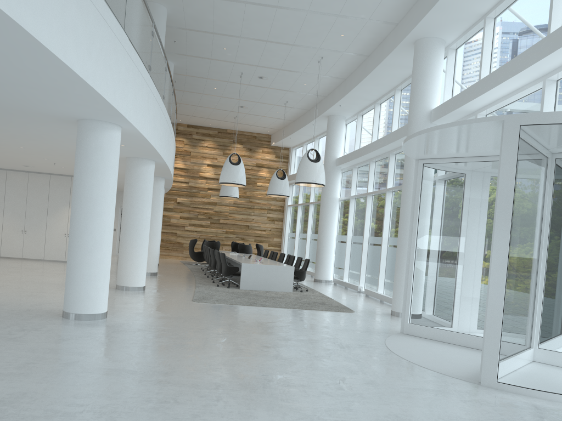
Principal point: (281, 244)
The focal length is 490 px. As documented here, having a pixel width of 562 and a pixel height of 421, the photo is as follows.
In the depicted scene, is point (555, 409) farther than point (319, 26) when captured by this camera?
No

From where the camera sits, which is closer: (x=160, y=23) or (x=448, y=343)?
(x=448, y=343)

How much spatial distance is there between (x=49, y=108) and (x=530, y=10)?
25.6 feet

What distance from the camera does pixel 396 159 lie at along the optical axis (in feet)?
45.9

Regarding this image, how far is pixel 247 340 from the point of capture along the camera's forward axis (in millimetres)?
7113

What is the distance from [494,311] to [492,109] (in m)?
4.88

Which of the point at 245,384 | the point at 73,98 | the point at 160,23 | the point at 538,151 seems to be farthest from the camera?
the point at 160,23

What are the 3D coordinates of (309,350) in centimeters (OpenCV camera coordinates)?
(40, 148, 678)

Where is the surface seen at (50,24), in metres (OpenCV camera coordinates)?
(-2.14, -2.04, 4.51)

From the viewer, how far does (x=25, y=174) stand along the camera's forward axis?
667 inches

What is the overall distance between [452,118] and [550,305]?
576 cm

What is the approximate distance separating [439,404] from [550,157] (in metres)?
2.99

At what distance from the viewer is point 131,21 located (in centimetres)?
721

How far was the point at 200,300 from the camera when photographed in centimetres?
1062

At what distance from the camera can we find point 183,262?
22.3 metres

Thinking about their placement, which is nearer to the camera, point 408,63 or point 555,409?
point 555,409

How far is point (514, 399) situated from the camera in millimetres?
5277

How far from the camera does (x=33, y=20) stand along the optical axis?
4205mm

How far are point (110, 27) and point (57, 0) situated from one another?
1.58 meters

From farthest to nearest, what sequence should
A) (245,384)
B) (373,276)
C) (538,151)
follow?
(373,276)
(538,151)
(245,384)

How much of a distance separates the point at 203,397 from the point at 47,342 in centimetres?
263

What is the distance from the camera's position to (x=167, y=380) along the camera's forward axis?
492 centimetres

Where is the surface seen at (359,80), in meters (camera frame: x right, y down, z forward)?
(2.26, -4.74, 14.07)
